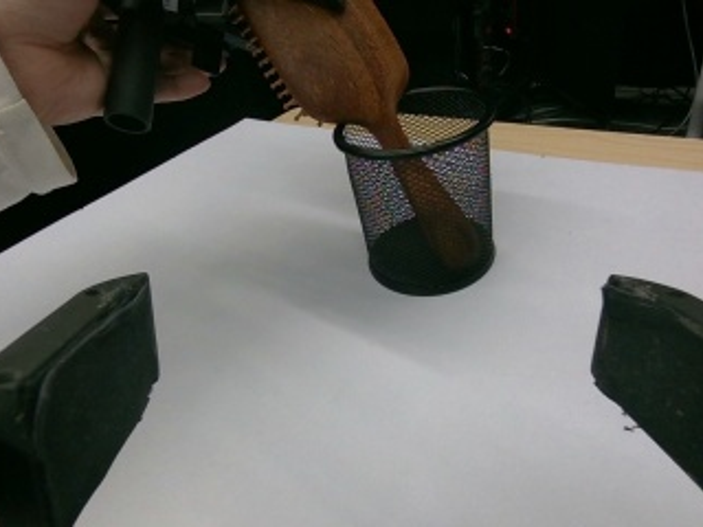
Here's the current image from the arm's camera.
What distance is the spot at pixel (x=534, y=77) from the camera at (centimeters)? 192.5 cm
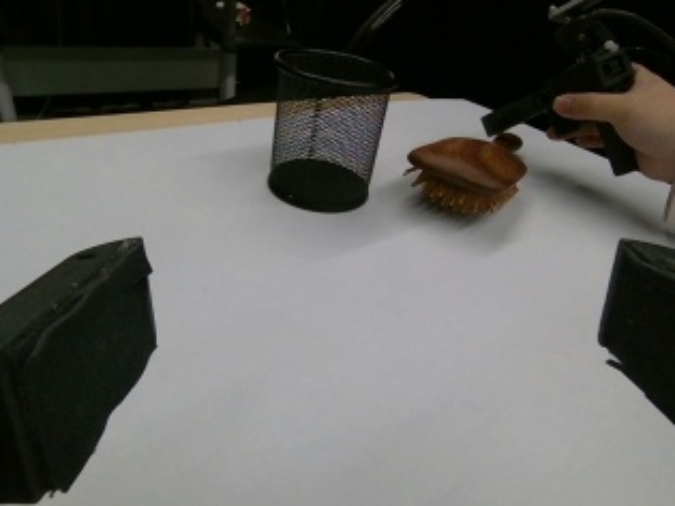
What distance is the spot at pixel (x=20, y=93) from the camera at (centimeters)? 146.7 cm
